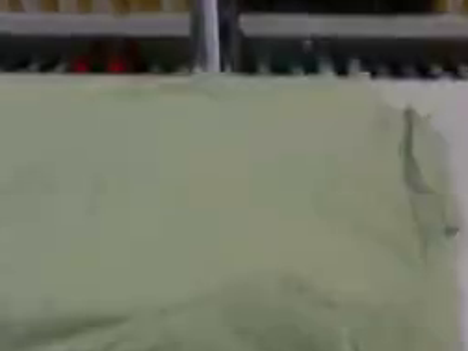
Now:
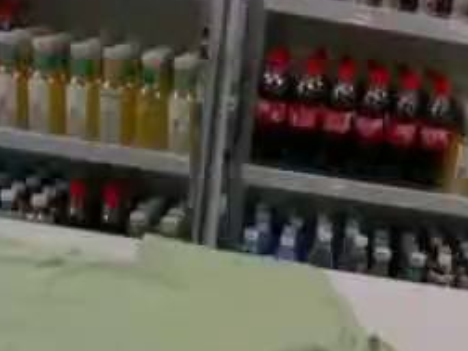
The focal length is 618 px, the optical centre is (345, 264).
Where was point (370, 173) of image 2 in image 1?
[364, 6]
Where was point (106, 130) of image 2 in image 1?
[98, 0]
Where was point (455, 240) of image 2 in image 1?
[454, 65]
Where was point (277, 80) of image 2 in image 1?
out of view
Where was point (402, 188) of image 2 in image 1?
[397, 17]
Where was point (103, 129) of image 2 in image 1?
out of view
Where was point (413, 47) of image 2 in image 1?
out of view
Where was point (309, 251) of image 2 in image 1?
hidden
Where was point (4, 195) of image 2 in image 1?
hidden
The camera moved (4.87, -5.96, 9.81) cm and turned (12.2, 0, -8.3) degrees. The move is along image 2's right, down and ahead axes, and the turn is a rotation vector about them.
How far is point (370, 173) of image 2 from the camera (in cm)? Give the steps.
Same point in image 1: (364, 6)
Lens distortion: small
With the camera's turn undone = (364, 6) rotated by (-12.2, 0, 8.3) degrees = (388, 154)
Disparity in y = 154 − 173 = -19 px
Pixels from centre = 154 − 264 = -110 px
Depth = (focal length × move down − pixels from centre × move ahead) ÷ disparity = (618 × (-5.96) − (-110) × 9.81) ÷ (-19) = (-3683.28 − (-1079.1)) ÷ (-19) = -2604.18 ÷ (-19) = 137.1 cm
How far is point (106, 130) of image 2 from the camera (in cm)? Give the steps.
Same point in image 1: (98, 0)
Lens distortion: small
With the camera's turn undone = (98, 0) rotated by (-12.2, 0, 8.3) degrees = (144, 114)
Disparity in x = 144 − 106 = 38 px
Pixels from centre = 144 − 345 = -201 px
Depth = (focal length × move right − pixels from centre × move ahead) ÷ disparity = (618 × 4.87 − (-201) × 9.81) ÷ 38 = (3009.66 − (-1971.81)) ÷ 38 = 4981.47 ÷ 38 = 131.1 cm
